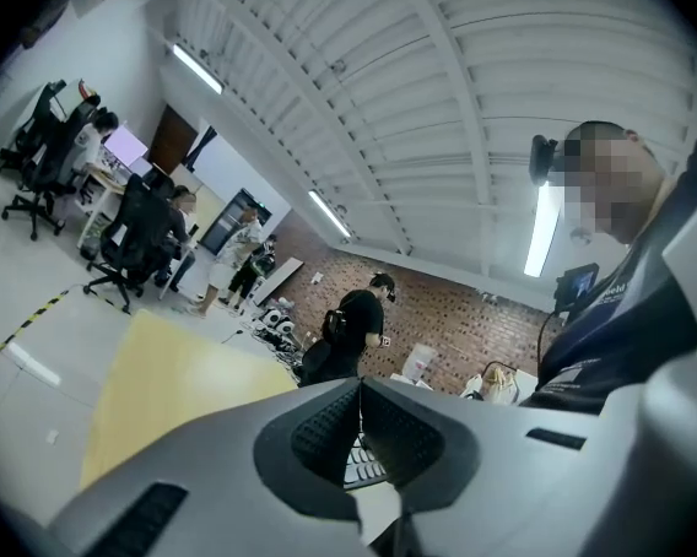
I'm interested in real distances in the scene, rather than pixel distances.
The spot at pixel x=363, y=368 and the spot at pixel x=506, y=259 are 8.8 feet apart.
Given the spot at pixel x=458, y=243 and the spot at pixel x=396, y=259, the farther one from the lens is the spot at pixel x=396, y=259.
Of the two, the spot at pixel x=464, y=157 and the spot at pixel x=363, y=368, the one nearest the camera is the spot at pixel x=464, y=157.
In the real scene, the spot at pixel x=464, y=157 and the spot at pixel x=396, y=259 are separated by 7.5 feet, point to point.
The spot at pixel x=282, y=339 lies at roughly 10.6 feet from the camera.
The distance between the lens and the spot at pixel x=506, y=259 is 6.9 feet.
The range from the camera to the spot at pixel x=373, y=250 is 13.4 feet.
